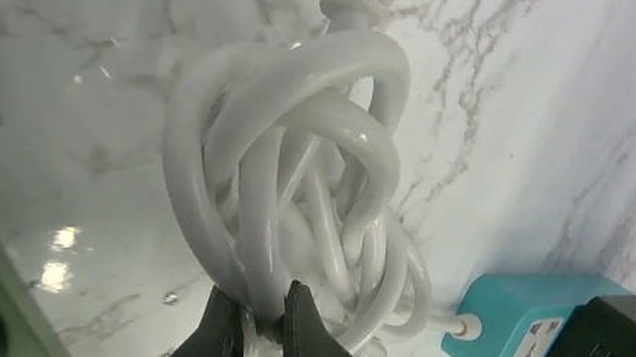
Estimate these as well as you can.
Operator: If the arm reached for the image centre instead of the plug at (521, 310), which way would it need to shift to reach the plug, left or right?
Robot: Right.
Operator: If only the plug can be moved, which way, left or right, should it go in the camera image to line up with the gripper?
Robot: Left.
